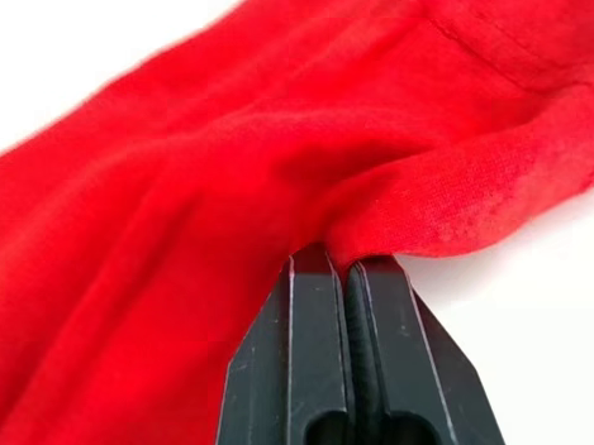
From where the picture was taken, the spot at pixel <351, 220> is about 8.2 cm away.
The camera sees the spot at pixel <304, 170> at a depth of 9.7 cm.
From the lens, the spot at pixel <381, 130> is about 9.6 cm away.
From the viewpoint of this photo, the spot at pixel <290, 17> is 12.8 cm away.
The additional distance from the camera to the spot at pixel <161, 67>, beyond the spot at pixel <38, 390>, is 3.8 cm.
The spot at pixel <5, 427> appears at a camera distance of 8.7 cm.
